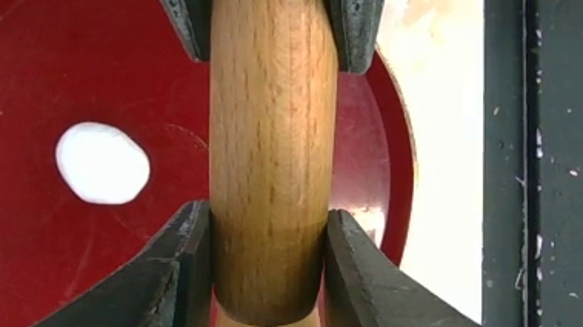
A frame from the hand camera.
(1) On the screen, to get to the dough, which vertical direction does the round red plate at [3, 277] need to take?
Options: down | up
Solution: up
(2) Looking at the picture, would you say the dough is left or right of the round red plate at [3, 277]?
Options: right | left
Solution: right
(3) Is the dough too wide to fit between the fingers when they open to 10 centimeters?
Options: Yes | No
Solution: No
